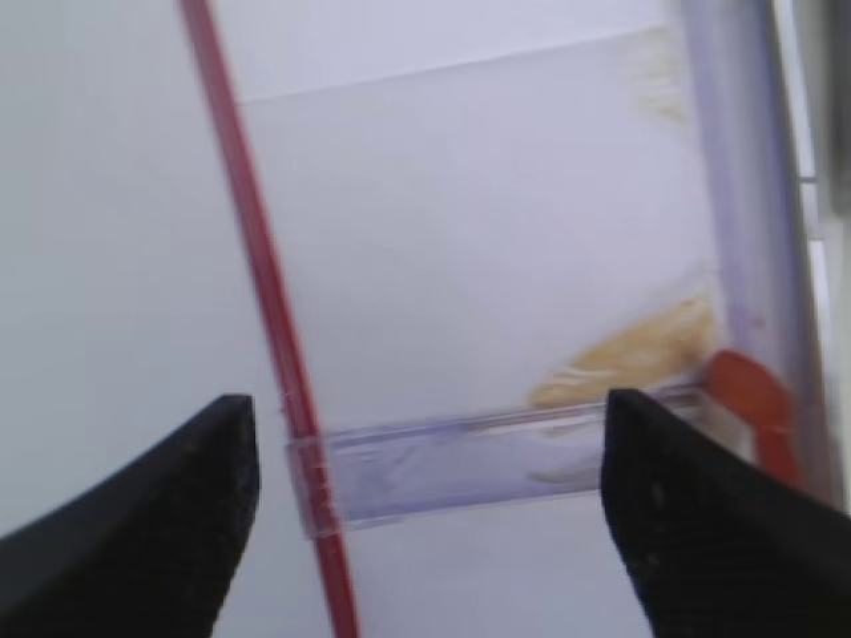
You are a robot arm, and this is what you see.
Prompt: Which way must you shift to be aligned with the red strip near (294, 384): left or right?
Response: left

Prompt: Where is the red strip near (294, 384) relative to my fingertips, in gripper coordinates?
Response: 5.0 cm left, 5.3 cm down, 11.4 cm forward

